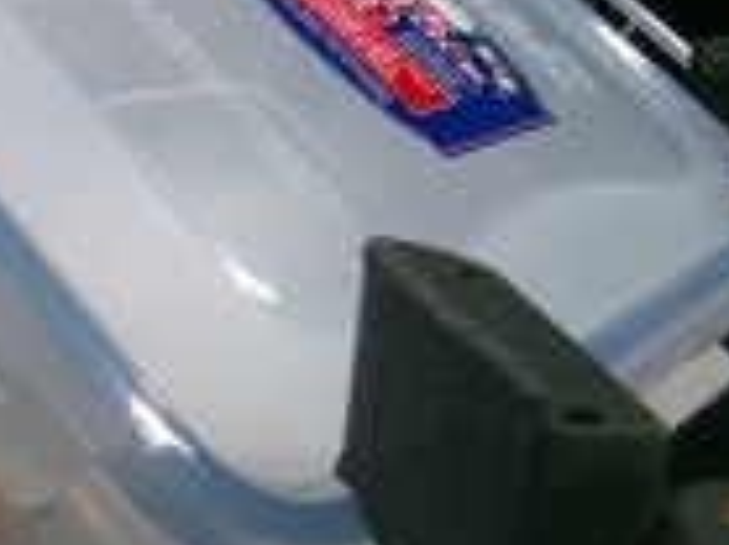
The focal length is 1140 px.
Query: Find out if the point at (726, 18) is farther than 66 centimetres from the camera
Reply YES or NO.
Result: YES.
Query: Camera-to-point at (443, 427) range (centimeters)?
Result: 10.0
Query: distance camera the point at (464, 332)
In centimeters, please.
Result: 9.9
Query: What distance separates the point at (532, 526) from the camera (centimeters)?
Result: 8.8
Query: Estimate the distance from the camera to the point at (437, 448). In centimeters, please.
Result: 10.1
Query: What's the depth of the point at (500, 474) in this frame (centimeters)?
Result: 9.1
Query: How far do you reckon the point at (532, 526) is from the point at (726, 18) (centimeters)?
Result: 120.8
